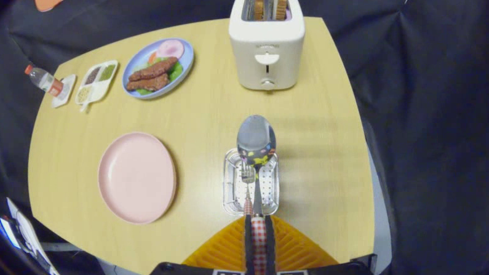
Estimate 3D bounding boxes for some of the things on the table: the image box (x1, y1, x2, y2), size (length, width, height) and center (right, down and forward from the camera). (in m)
pink plate: [98, 132, 176, 224]; [0.219, 0.207, 0.017]; [-0.239, 0.101, 0.366] m

